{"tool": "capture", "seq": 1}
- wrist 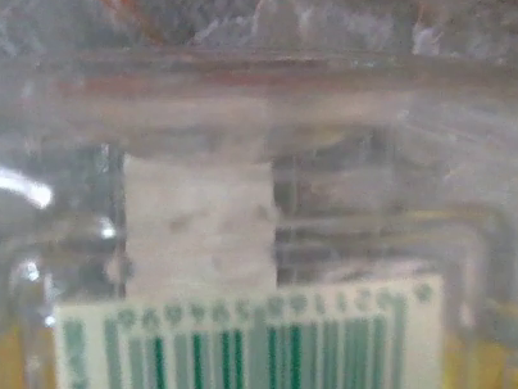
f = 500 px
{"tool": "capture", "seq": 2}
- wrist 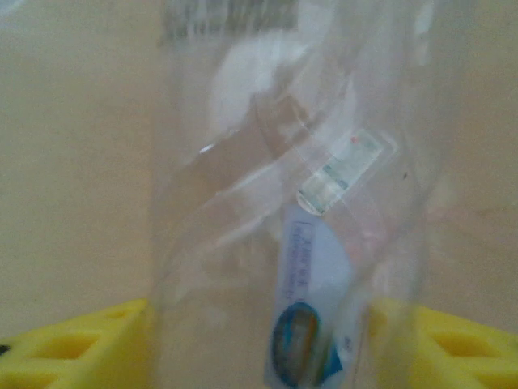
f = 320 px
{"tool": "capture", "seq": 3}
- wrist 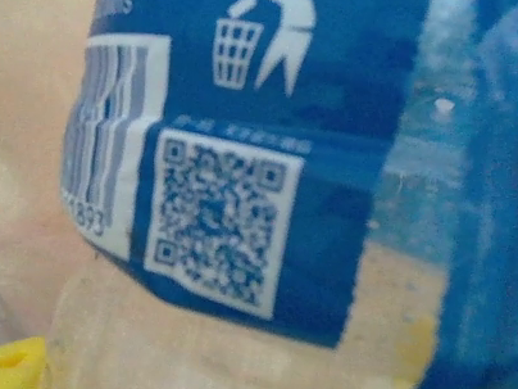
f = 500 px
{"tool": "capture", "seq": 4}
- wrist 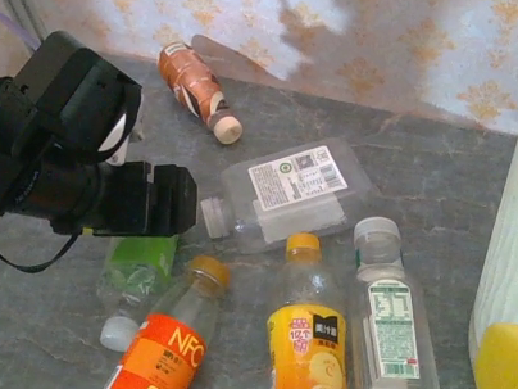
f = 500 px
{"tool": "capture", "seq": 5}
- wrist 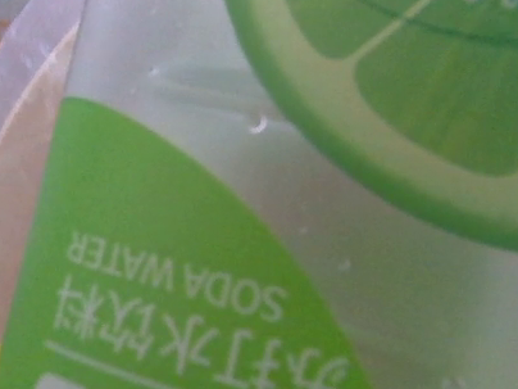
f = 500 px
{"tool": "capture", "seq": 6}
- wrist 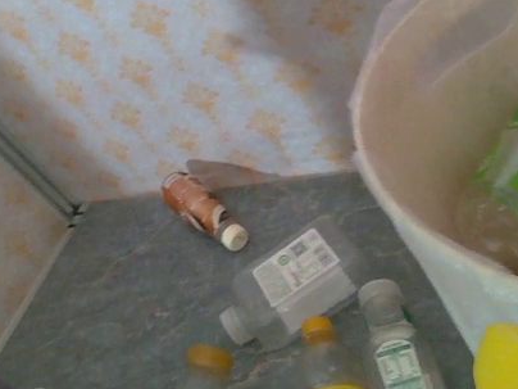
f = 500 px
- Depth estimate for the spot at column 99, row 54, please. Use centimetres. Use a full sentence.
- Seen from the camera, the spot at column 99, row 54 lies at a depth of 65.1 centimetres.
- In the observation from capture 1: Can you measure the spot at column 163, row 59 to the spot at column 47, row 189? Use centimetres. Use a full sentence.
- As the crow flies, the spot at column 163, row 59 to the spot at column 47, row 189 is 2.9 centimetres.
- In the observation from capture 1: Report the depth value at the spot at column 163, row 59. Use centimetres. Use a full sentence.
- The spot at column 163, row 59 lies at roughly 8.4 centimetres from the camera.
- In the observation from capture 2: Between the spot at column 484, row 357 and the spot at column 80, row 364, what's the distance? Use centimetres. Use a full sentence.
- The estimated distance from the spot at column 80, row 364 to the spot at column 484, row 357 is 7.8 centimetres.
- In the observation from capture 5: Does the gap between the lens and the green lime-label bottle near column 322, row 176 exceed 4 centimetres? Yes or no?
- Yes
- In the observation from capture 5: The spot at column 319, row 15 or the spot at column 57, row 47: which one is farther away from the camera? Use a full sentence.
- Of the pair the spot at column 319, row 15 and the spot at column 57, row 47, the one farther out is the spot at column 57, row 47.
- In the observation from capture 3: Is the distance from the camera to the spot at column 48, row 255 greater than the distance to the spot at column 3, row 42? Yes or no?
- Yes
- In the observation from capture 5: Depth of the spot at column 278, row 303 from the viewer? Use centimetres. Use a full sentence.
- The camera sees the spot at column 278, row 303 at a depth of 5.5 centimetres.
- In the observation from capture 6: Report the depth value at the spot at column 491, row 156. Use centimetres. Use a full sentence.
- The distance between the camera and the spot at column 491, row 156 comes out to 33.2 centimetres.
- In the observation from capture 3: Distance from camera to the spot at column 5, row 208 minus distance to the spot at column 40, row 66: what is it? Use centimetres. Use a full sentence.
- Taking the spot at column 40, row 66 as the reference, the spot at column 5, row 208 is farther away by 10.6 centimetres.
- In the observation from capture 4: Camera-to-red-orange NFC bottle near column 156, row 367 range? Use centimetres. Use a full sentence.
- The camera depth at the red-orange NFC bottle near column 156, row 367 is 38.6 centimetres.
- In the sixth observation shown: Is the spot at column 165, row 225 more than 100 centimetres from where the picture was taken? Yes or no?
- No
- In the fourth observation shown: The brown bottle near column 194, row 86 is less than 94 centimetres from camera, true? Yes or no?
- Yes
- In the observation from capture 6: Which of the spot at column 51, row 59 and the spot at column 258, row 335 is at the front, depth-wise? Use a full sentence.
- Weighing the spot at column 51, row 59 against the spot at column 258, row 335 for camera distance, the nearer is the spot at column 258, row 335.
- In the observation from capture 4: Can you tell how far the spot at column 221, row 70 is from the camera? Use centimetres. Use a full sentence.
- Seen from the camera, the spot at column 221, row 70 lies at a depth of 69.4 centimetres.
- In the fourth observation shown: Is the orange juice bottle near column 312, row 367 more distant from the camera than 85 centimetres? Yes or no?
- No
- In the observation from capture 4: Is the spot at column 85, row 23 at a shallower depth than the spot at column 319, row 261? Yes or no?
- No
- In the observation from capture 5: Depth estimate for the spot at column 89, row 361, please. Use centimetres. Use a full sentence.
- The depth of the spot at column 89, row 361 is 5.5 centimetres.
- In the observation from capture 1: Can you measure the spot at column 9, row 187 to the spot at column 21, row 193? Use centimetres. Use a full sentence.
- The estimated distance from the spot at column 21, row 193 to the spot at column 9, row 187 is 0.2 centimetres.
